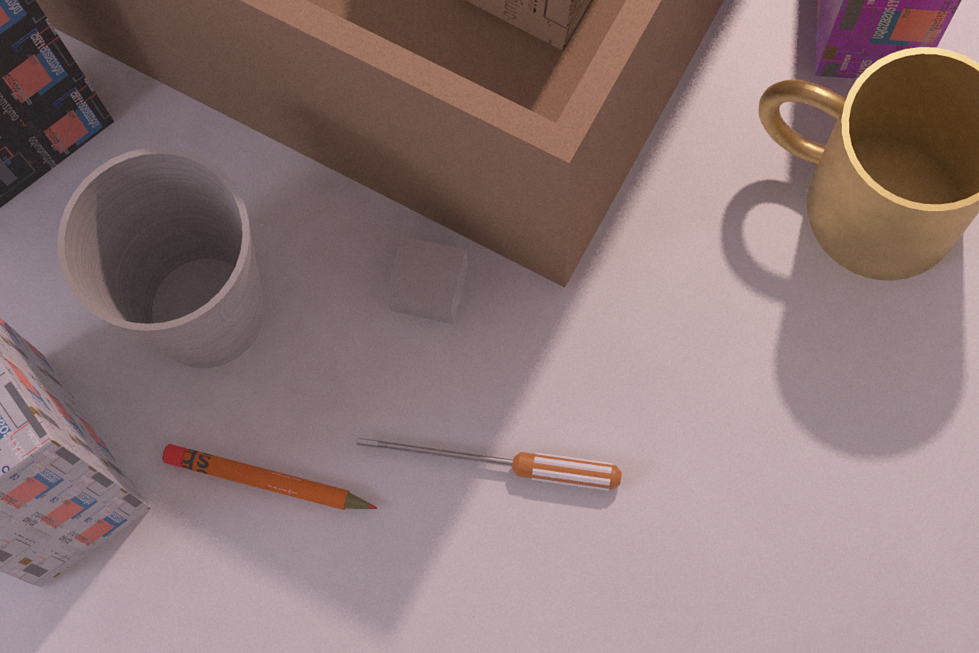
- depth at the pen @ column 263, row 478: 0.791 metres
- the surface at column 619, row 245 observed depth: 0.826 metres
- direct distance the mug @ column 899, row 151–the screwdriver @ column 528, row 465: 0.244 metres
- depth at the surface at column 886, row 385: 0.803 metres
